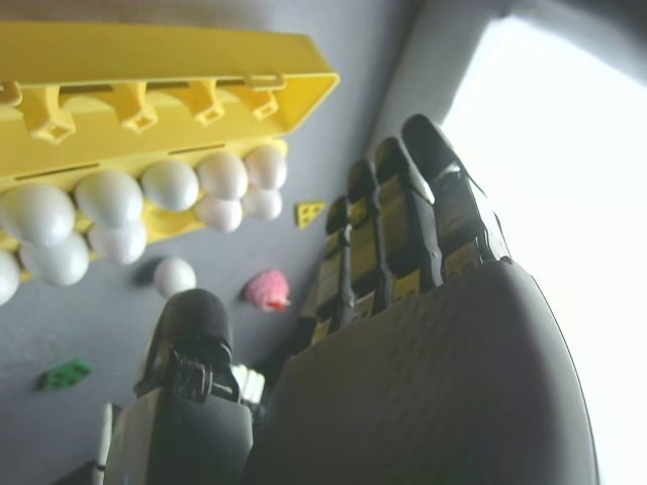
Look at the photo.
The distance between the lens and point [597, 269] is 31.8 cm.
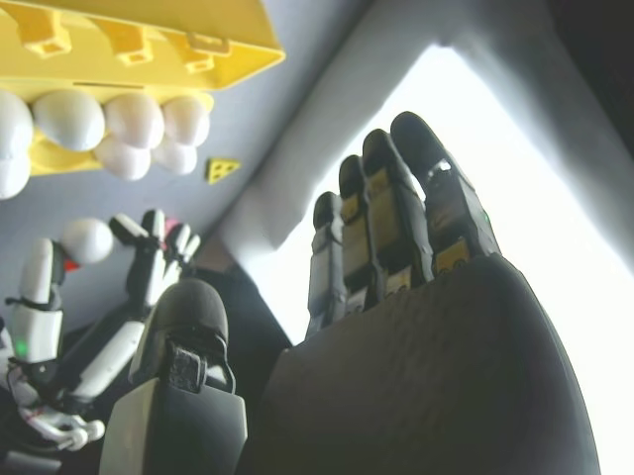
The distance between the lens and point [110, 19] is 13.5 cm.
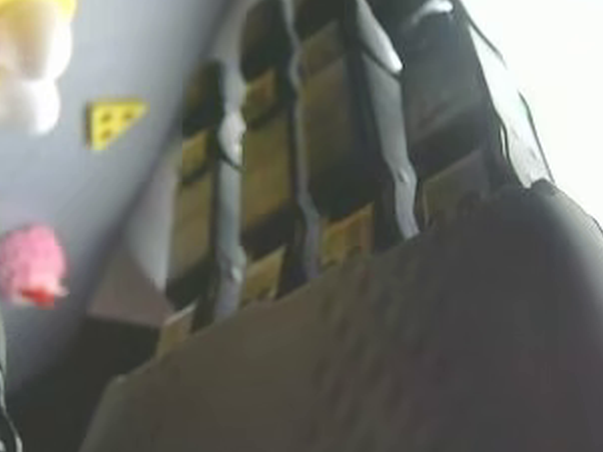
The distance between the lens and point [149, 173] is 58.1 cm.
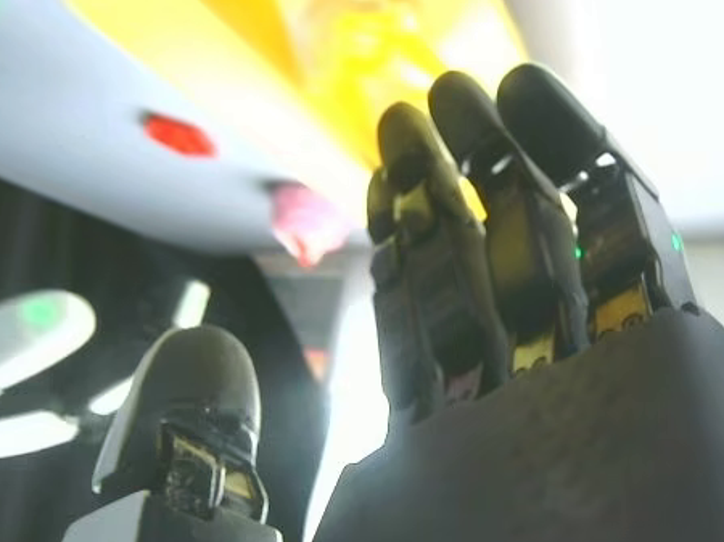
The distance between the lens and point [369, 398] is 54.5 cm.
